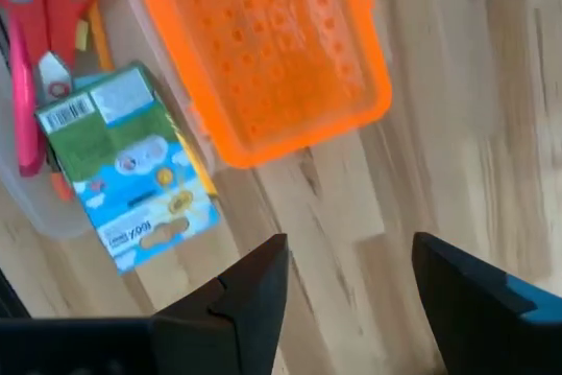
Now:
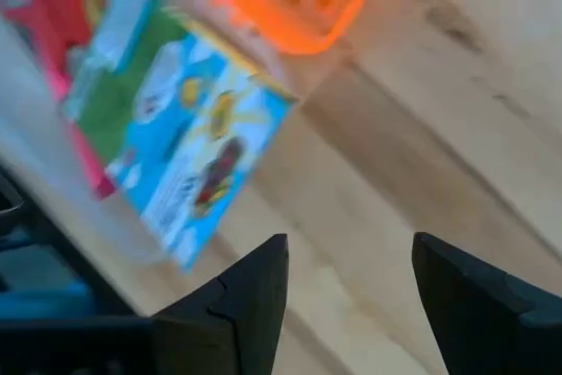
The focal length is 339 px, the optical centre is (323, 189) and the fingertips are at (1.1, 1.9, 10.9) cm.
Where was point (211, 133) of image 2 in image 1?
[169, 207]
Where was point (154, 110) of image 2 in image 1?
[132, 169]
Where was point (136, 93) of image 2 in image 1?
[121, 149]
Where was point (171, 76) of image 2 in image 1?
[154, 158]
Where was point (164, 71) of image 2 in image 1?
[149, 151]
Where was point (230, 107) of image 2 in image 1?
[188, 201]
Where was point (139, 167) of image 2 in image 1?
[103, 197]
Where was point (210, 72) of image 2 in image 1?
[182, 175]
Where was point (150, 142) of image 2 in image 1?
[121, 187]
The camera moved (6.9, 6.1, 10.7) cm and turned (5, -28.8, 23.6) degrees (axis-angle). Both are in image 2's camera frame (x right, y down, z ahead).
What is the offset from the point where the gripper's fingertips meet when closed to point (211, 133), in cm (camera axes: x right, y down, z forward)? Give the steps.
In image 1: (169, 207)
Lens distortion: small
With the camera's turn undone = (169, 207) rotated by (-5, 28.8, -23.6) degrees = (368, 257)
Parallax in x = 368 - 211 = 157 px
Pixels from centre = 368 - 323 = 45 px
Depth = (focal length * move right - pixels from centre * move ahead) / parallax = (339 * 6.9 - 45 * 10.7) / 157 = (2339.1 - 481.5) / 157 = 1857.6 / 157 = 11.8 cm
Right of the camera = (x - centre x) * depth / focal length = (211 - 323) * 11.8 / 339 = -3.9 cm
Down from the camera = (y - centre y) * depth / focal length = (133 - 189) * 11.8 / 339 = -1.9 cm
From the fingertips = (right, down, depth) - fingertips = (-3.9, -1.9, 11.8) - (1.1, 1.9, 10.9) = (-5.0, -3.8, 0.9) cm
If I closed now, would that point be between the fingertips? no
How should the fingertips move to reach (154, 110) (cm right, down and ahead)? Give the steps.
In image 1: (132, 169)
Lens distortion: small
With the camera's turn undone = (132, 169) rotated by (-5, 28.8, -23.6) degrees = (327, 235)
Parallax in x = 327 - 154 = 173 px
Pixels from centre = 327 - 323 = 4 px
Depth = (focal length * move right - pixels from centre * move ahead) / parallax = (339 * 6.9 - 4 * 10.7) / 173 = (2339.1 - 42.8) / 173 = 2296.3 / 173 = 13.3 cm
Right of the camera = (x - centre x) * depth / focal length = (154 - 323) * 13.3 / 339 = -6.6 cm
Down from the camera = (y - centre y) * depth / focal length = (110 - 189) * 13.3 / 339 = -3.1 cm
From the fingertips = (right, down, depth) - fingertips = (-6.6, -3.1, 13.3) - (1.1, 1.9, 10.9) = (-7.7, -5.0, 2.4) cm
If I closed now, would that point be between the fingertips? no
